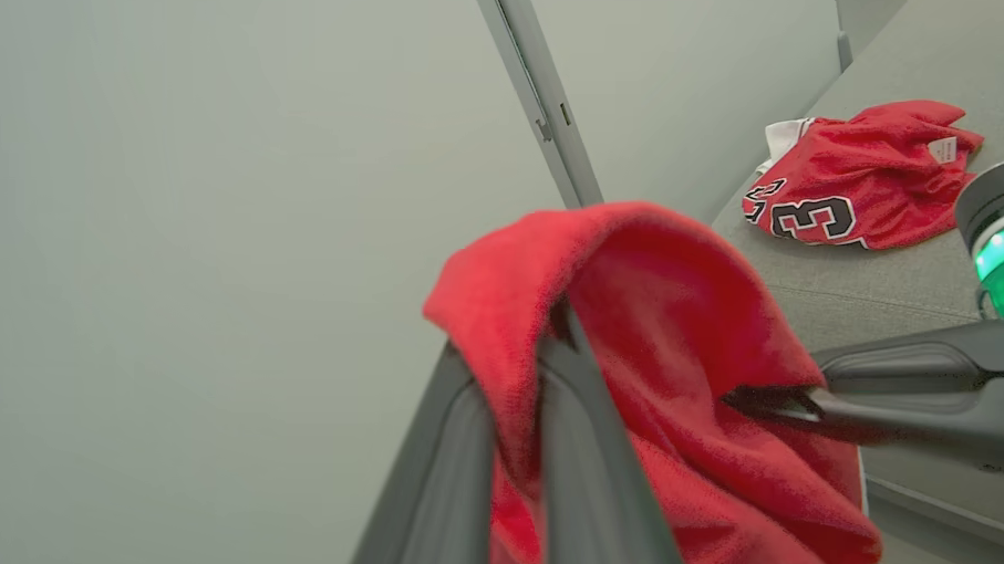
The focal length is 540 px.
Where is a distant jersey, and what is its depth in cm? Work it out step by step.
Position in the image: (854, 180)
Edges: (853, 116), (874, 250)
Span in pixels = √((874 − 853)² + (250 − 116)²) = 136 px
Actual span ≈ 13.2 cm
Distance from the camera = focal length × actual span ÷ span in pixels = 540 × 13.2 ÷ 136 = 52.4 cm
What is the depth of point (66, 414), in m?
0.502
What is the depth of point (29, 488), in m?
0.489
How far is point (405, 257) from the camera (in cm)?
70.1
